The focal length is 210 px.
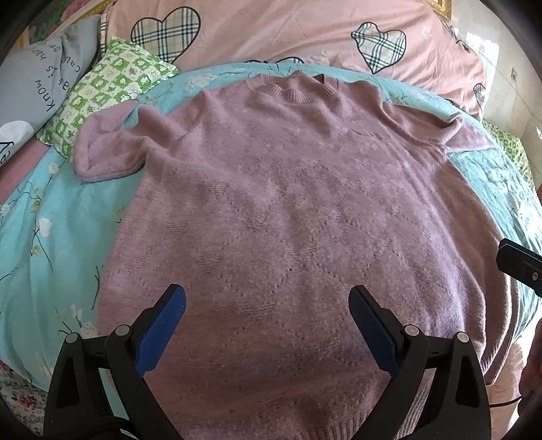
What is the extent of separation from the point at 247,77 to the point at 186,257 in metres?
0.357

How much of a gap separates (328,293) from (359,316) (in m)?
0.054

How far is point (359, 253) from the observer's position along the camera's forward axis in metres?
0.168

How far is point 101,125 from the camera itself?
30.1 centimetres

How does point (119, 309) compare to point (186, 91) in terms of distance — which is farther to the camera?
point (186, 91)

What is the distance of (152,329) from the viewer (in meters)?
0.070

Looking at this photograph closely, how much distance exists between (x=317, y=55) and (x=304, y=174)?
0.478 m

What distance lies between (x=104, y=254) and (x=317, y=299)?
0.738 feet

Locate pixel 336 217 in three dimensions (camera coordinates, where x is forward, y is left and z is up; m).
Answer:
(0.188, -0.064, 0.009)

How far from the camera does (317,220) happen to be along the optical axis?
186mm

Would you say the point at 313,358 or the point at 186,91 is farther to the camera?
the point at 186,91

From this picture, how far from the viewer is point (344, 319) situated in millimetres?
133

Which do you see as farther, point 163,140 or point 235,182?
point 163,140

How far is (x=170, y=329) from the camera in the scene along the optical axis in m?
0.087

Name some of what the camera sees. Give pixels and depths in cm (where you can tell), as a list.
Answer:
- mauve knit short-sleeved sweater (288, 210): 19.3 cm
- turquoise floral bedsheet (50, 244)
- green checked pillow (108, 91)
- grey printed pillow (37, 74)

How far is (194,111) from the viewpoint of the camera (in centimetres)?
30.7

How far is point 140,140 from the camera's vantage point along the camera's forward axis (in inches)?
10.61

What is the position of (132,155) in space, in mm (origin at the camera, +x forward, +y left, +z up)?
(259, 206, 109)
